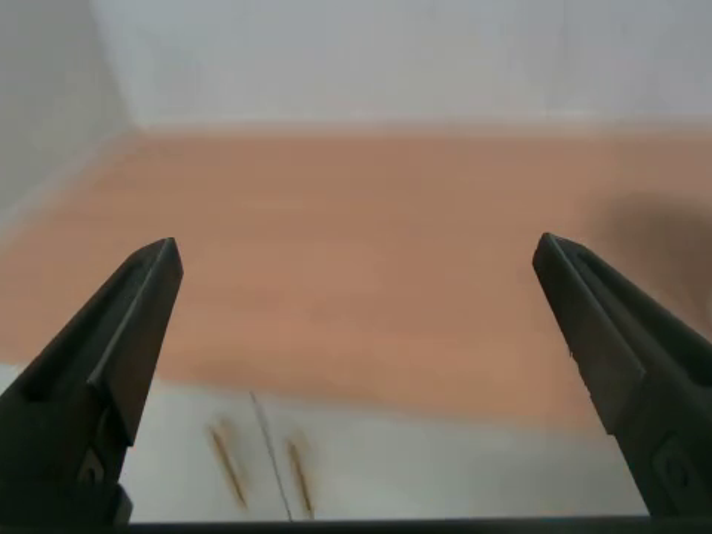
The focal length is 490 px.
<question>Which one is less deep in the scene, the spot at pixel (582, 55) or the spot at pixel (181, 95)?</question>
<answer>spot at pixel (582, 55)</answer>
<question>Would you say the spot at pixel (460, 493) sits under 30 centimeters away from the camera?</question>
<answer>No.</answer>
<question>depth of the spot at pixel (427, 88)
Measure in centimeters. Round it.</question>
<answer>82</answer>
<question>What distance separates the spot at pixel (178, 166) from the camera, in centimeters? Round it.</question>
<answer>73</answer>
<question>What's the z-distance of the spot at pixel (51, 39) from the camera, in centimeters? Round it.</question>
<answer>73</answer>
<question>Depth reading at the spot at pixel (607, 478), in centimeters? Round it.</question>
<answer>43</answer>
